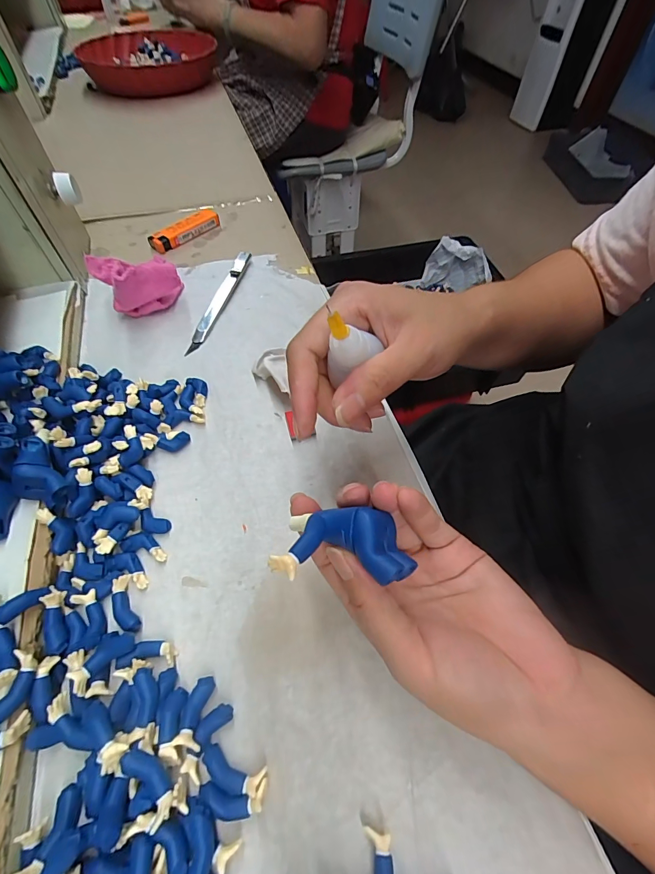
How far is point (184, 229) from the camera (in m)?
0.403
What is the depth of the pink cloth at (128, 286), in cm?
33.0
